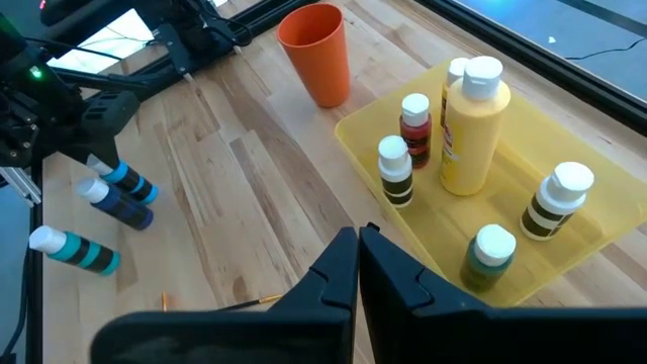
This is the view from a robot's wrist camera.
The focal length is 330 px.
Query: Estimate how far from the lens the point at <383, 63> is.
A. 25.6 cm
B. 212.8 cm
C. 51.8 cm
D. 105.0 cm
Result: C
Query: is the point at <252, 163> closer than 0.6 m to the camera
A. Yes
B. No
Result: A
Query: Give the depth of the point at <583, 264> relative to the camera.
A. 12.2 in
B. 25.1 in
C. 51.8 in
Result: A
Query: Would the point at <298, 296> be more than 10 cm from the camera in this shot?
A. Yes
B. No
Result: B
